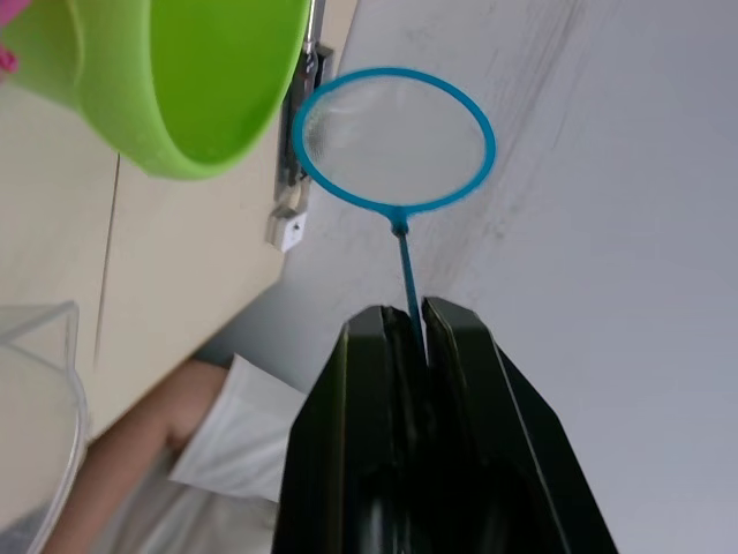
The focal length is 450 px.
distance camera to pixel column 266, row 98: 18.4 cm.
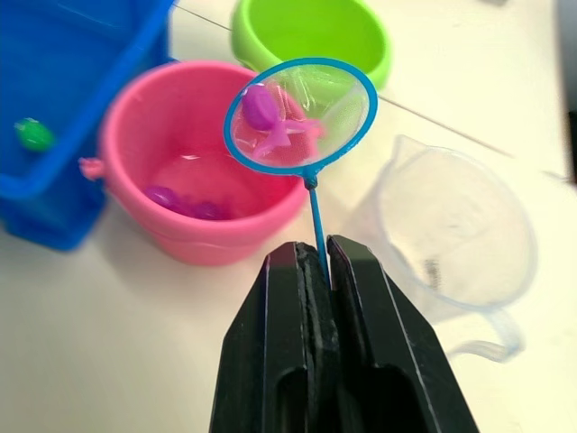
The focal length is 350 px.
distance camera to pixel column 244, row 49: 23.2 cm.
